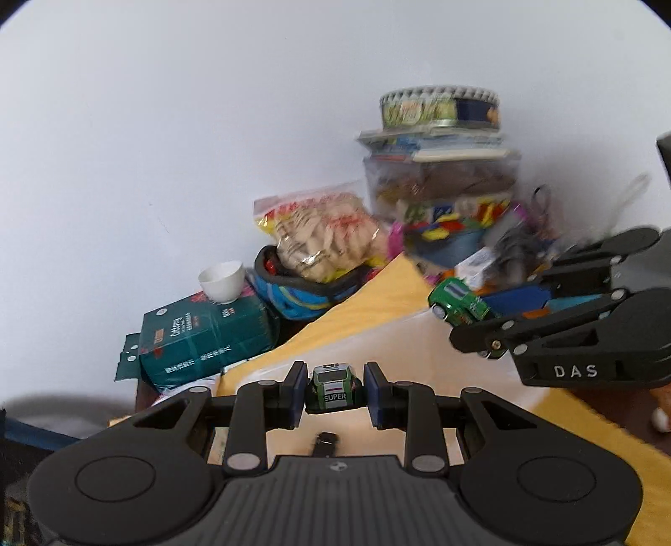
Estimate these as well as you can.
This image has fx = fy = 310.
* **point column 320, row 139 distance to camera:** 25.6 inches
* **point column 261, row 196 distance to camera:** 26.6 inches
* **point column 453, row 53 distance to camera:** 23.5 inches
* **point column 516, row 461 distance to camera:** 2.1 inches
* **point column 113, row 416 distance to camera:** 23.4 inches
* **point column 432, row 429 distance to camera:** 2.8 inches
